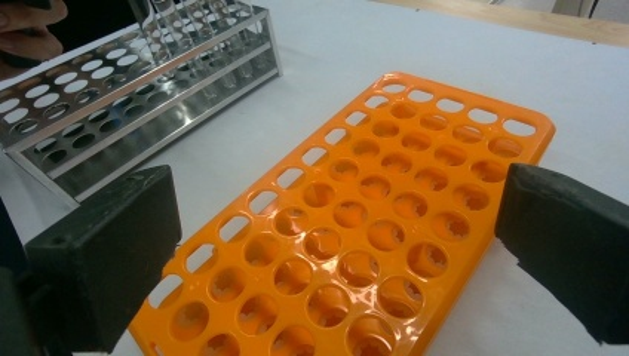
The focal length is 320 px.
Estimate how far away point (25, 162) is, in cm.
22.6
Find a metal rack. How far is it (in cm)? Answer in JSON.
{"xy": [82, 138], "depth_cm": 26.5}
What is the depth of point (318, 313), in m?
0.145
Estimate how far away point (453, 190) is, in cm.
17.2
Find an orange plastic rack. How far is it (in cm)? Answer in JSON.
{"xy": [324, 270], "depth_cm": 15.2}
